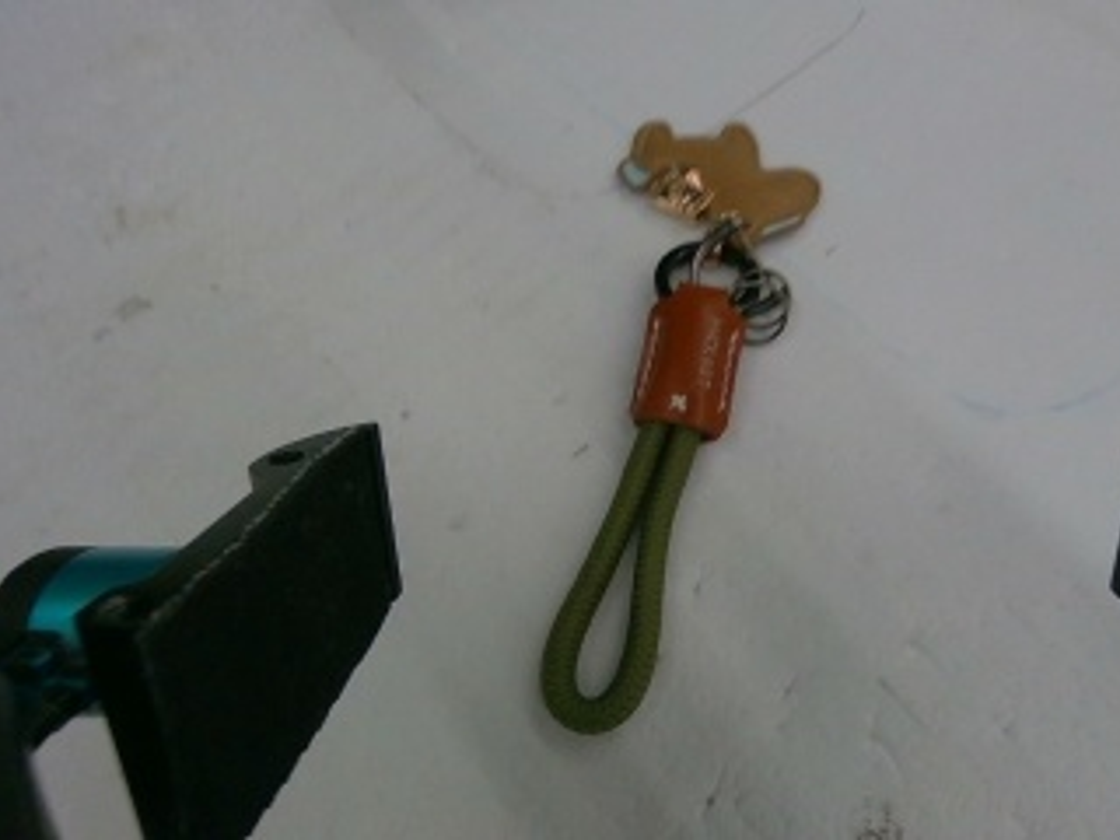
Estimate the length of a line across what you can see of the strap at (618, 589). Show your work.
True size ≈ 6.6 cm
Endpoints: (579, 728), (665, 425)
Apparent size = √((665 - 579)² + (728 - 425)²) = 315 px
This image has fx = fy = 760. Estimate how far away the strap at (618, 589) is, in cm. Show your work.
Distance from the camera = focal length · true size / apparent size = 760 · 6.6 / 315 = 15.9 cm
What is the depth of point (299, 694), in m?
0.073
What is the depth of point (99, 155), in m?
0.221
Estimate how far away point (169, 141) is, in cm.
22.4
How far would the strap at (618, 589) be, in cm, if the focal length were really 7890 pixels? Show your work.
Distance from the camera = focal length · true size / apparent size = 7890 · 6.6 / 315 = 165.3 cm
